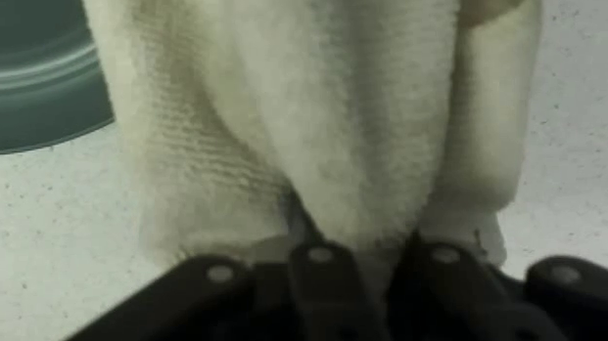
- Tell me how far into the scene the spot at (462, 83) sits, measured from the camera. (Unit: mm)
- 152 millimetres
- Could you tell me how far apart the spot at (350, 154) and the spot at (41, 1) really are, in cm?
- 21.2 centimetres
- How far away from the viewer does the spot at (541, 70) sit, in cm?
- 37.4 centimetres
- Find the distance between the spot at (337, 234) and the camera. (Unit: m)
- 0.141 metres
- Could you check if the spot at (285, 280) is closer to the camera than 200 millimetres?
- yes
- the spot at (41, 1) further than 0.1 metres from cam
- yes
